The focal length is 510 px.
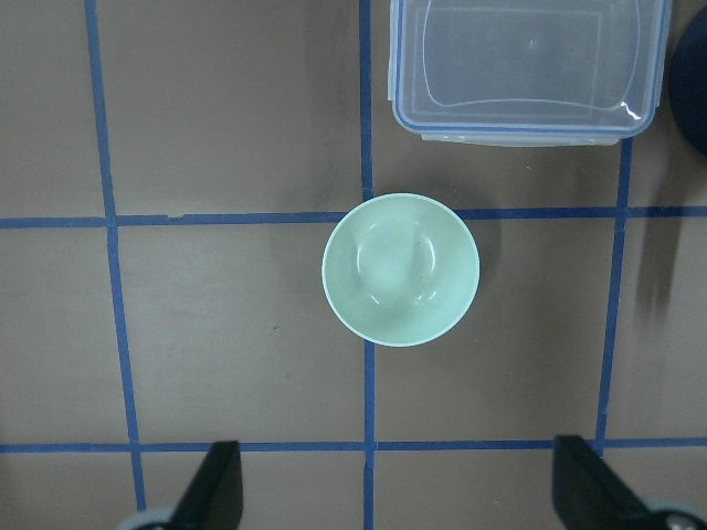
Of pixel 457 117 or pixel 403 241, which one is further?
pixel 403 241

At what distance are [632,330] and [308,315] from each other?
31.7cm

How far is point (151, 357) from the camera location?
517mm

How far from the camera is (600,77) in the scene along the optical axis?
0.406 metres

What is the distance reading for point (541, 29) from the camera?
0.408 metres

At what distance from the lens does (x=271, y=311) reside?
1.657ft

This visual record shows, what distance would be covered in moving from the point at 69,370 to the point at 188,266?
0.555ft

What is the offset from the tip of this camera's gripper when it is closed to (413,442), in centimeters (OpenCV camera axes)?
(4.8, 12.5, 37.0)

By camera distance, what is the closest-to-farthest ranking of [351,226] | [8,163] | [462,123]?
[462,123] → [351,226] → [8,163]

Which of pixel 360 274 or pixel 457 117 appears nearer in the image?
pixel 457 117

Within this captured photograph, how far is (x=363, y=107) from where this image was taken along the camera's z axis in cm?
46.5

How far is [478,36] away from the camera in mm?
407

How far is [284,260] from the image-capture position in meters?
0.495

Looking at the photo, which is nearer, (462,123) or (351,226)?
(462,123)

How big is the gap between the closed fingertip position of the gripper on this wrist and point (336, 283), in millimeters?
298

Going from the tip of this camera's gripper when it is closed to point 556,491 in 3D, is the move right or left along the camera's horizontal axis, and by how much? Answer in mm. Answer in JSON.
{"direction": "right", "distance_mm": 44}

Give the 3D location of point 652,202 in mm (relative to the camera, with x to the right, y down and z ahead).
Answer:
(276, -58, 477)

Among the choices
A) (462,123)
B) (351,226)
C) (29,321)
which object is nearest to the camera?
(462,123)

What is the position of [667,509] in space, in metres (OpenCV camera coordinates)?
(0.331, 0.259, 0.540)

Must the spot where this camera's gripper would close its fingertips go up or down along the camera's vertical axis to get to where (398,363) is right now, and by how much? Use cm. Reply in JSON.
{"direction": "down", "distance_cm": 4.1}

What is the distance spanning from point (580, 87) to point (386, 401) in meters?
0.336

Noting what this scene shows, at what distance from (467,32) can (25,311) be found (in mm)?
488

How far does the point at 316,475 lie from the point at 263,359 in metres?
0.139

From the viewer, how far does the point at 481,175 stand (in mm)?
476

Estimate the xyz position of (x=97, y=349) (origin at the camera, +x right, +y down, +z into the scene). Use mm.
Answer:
(-260, 85, 516)

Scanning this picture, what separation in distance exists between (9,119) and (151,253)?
0.580ft

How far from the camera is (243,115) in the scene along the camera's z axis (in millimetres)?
468
